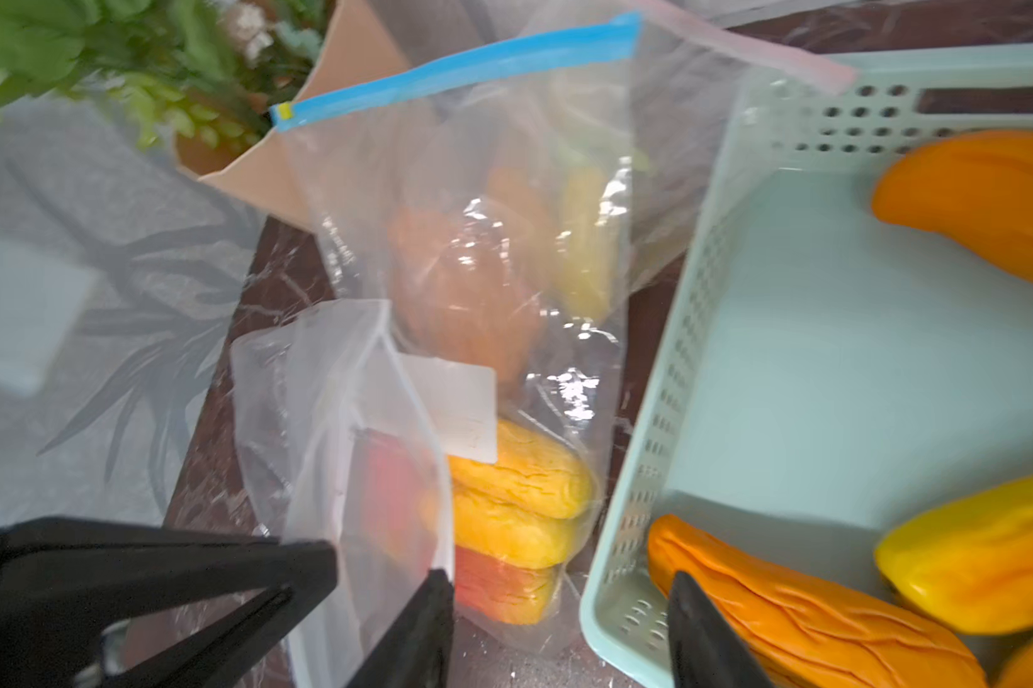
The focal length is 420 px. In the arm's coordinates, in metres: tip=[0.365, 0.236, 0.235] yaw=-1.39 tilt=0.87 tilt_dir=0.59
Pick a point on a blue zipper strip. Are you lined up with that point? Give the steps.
Blue zipper strip: at (599, 43)
Where the gripper would land, going straight down: (693, 527)
Gap right in the picture ≈ 0.009 m, after correcting for the viewing angle (in raw pixels, the point is left of the landing spot)
Gap up in the picture ≈ 0.162 m
Picture right, in the arm's axes = (cos(yaw), sin(yaw)) = (cos(-1.39), sin(-1.39)) = (0.180, -0.984)
Picture up, in the arm's axes = (-sin(yaw), cos(yaw)) = (0.984, 0.180)
Move = gap right × picture right + gap up × picture up = 0.009 × (0.180, -0.984) + 0.162 × (0.984, 0.180) = (0.161, 0.020) m
New position = tip + move = (0.365, 0.236) + (0.161, 0.020) = (0.526, 0.256) m
Length of the move = √(0.161² + 0.020²) = 0.162 m
Lined up (within 0.02 m)? 0.162 ≥ 0.02, so no
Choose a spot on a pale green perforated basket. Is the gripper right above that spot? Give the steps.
Pale green perforated basket: at (872, 378)
Where the gripper would land, going straight down: (693, 527)
Gap right in the picture ≈ 0.114 m
Gap up in the picture ≈ 0.084 m
Picture right, in the arm's axes = (cos(yaw), sin(yaw)) = (cos(-1.39), sin(-1.39)) = (0.180, -0.984)
Picture up, in the arm's axes = (-sin(yaw), cos(yaw)) = (0.984, 0.180)
Move = gap right × picture right + gap up × picture up = 0.114 × (0.180, -0.984) + 0.084 × (0.984, 0.180) = (0.103, -0.097) m
New position = tip + move = (0.365, 0.236) + (0.103, -0.097) = (0.468, 0.139) m
Length of the move = √(0.103² + (-0.097)²) = 0.141 m
Lined up (within 0.02 m)? 0.141 ≥ 0.02, so no
